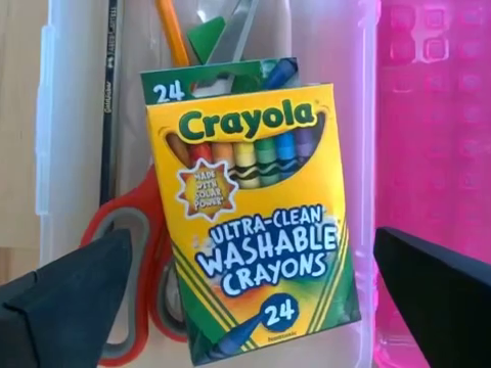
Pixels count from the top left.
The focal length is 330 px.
In the image, is the green eraser up or down from the yellow-green crayon box @ column 259, row 233? -> up
Is the yellow-green crayon box @ column 259, row 233 too wide to grasp if the fingers open to 6 in? Reply YES or NO. -> NO
